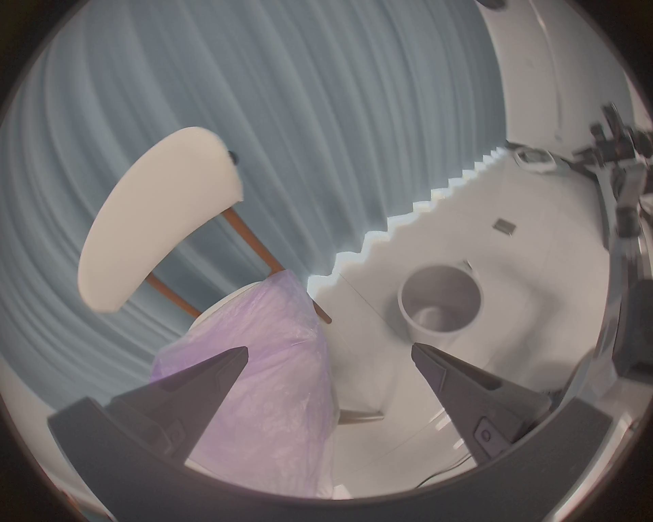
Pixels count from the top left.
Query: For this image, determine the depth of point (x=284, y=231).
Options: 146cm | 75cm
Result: 75cm
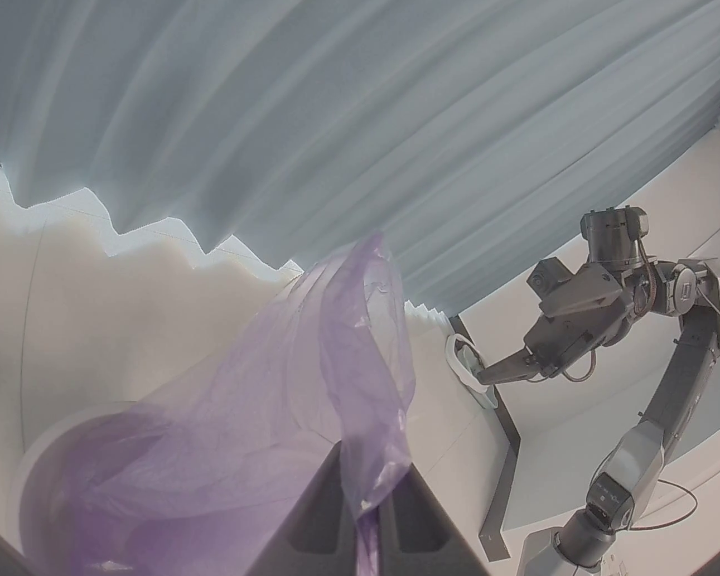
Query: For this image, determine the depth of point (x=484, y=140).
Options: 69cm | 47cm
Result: 69cm
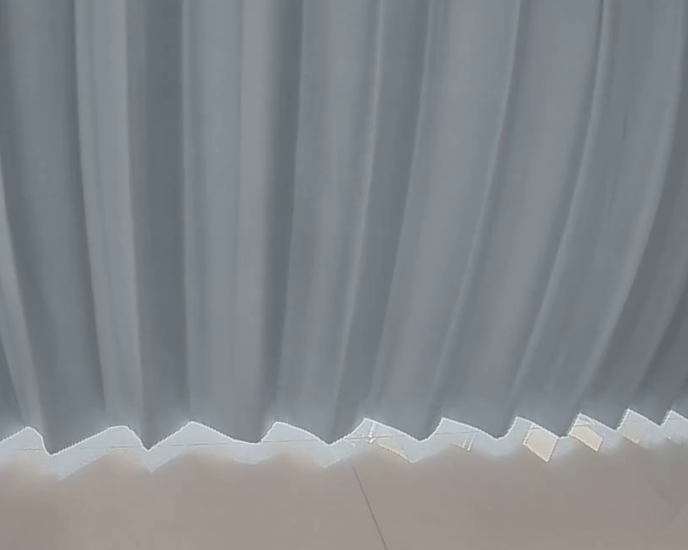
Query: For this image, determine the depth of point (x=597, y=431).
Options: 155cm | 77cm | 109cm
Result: 109cm
